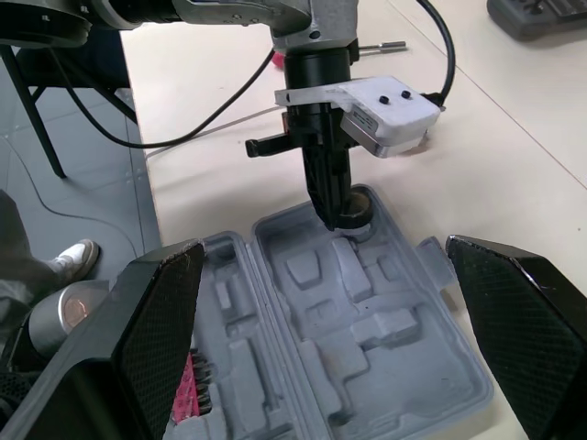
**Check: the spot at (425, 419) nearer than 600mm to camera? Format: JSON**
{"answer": true}

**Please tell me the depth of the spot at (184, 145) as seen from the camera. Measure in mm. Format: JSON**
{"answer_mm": 410}

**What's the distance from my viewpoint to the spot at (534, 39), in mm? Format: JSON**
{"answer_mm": 448}

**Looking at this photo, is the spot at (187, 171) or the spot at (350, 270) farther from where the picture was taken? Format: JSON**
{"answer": "spot at (187, 171)"}

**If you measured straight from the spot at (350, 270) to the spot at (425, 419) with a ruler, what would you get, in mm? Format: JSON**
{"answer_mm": 116}

